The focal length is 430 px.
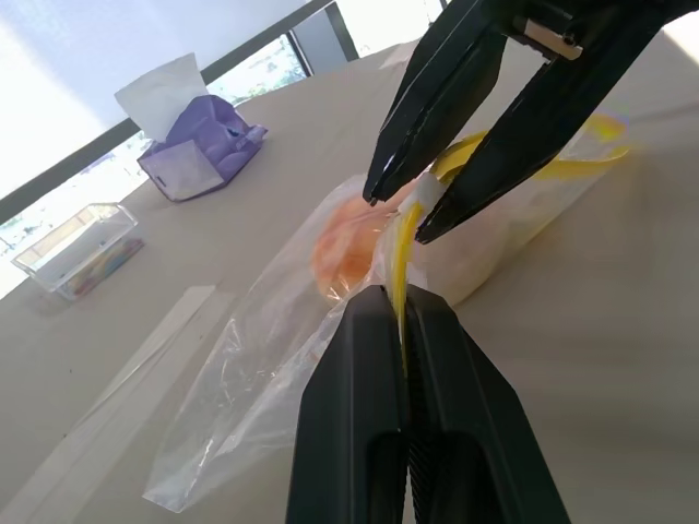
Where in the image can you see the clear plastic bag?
(251, 371)

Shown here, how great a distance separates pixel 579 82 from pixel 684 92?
0.564 feet

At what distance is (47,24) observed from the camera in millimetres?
686

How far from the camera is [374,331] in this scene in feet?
0.24

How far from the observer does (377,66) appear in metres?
0.56

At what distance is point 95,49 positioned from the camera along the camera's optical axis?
734 mm

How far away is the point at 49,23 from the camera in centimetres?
68.8

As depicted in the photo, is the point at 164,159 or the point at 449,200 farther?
the point at 164,159

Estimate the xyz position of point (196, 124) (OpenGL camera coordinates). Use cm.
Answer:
(-15.6, 14.6, -43.9)

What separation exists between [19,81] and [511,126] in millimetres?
831

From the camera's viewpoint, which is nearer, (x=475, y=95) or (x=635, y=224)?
(x=475, y=95)

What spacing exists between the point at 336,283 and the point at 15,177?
711mm

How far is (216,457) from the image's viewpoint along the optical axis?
16.9 centimetres

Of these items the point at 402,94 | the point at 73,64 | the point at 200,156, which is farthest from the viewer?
the point at 73,64

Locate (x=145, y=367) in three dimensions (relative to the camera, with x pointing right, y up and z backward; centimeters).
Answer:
(-11.9, -5.9, -25.3)

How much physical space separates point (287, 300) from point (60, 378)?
18.4 cm

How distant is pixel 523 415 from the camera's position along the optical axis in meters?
0.06

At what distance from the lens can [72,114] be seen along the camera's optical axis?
713 millimetres
